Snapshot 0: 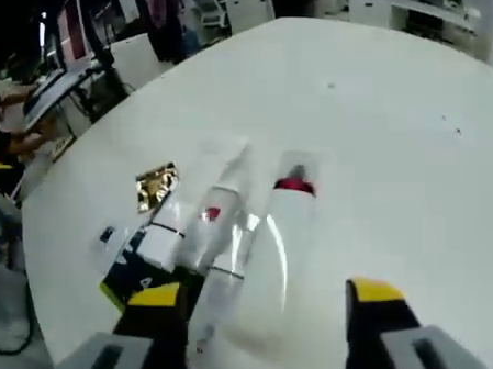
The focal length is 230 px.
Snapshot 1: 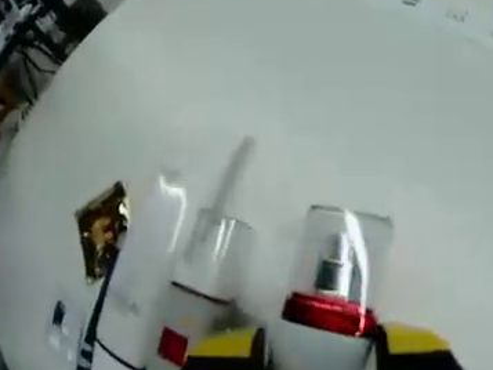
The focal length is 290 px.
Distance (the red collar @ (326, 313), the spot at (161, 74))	24 centimetres
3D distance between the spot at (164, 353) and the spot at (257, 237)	8 centimetres
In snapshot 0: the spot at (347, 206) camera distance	21 centimetres
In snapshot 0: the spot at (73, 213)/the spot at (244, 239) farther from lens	The spot at (73, 213)
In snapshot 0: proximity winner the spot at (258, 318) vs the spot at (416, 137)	The spot at (258, 318)
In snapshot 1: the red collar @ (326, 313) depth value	9 centimetres
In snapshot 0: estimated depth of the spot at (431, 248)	15 centimetres
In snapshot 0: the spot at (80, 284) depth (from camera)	21 centimetres
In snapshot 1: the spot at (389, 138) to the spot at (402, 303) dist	9 centimetres
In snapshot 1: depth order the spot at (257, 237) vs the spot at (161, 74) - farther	The spot at (161, 74)
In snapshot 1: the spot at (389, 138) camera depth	15 centimetres
